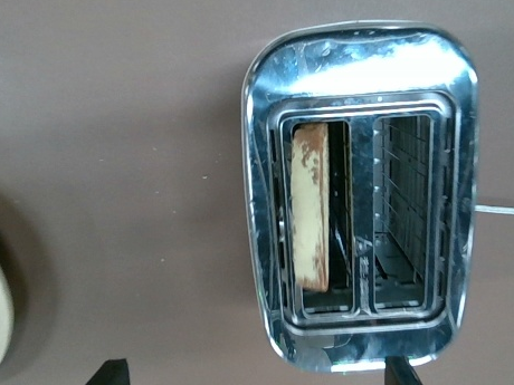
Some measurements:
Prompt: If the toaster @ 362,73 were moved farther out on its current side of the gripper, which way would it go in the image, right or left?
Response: right

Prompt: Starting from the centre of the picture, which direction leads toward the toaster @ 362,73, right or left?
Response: right

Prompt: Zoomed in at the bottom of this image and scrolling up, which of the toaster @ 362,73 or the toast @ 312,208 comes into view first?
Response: the toast

